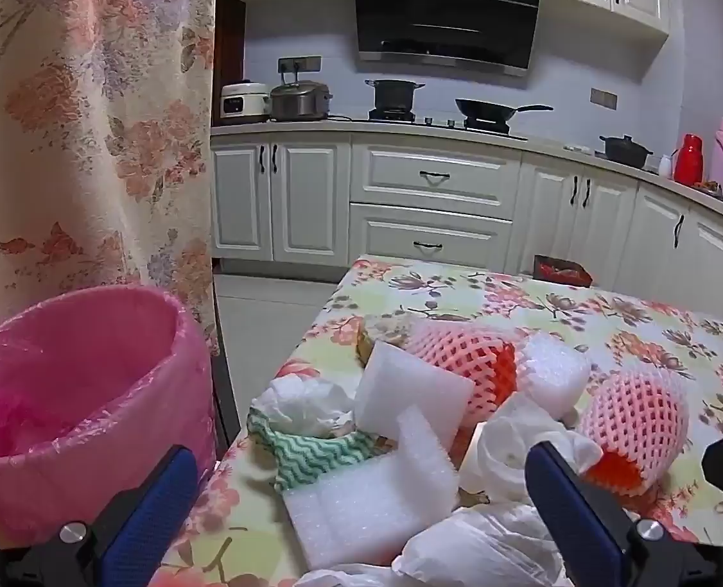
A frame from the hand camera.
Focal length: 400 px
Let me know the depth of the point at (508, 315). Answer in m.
0.463
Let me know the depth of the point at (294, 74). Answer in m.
2.056
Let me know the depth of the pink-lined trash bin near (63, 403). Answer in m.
0.330
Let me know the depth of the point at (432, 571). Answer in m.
0.143
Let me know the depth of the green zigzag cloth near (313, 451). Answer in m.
0.222
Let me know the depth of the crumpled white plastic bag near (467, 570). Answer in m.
0.138
